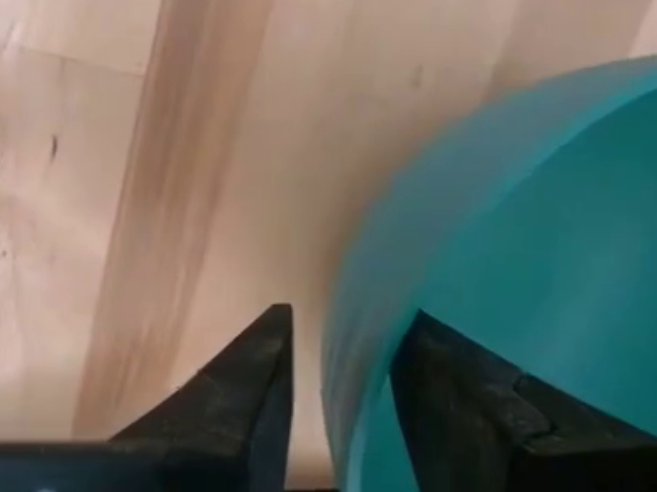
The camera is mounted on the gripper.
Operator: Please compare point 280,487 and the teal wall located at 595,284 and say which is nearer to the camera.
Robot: point 280,487
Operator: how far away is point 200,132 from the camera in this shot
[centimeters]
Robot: 13.7 centimeters
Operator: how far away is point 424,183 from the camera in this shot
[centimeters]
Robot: 10.8 centimeters
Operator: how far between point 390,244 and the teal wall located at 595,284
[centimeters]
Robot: 8.8 centimeters
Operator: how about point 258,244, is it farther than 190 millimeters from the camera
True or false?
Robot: false
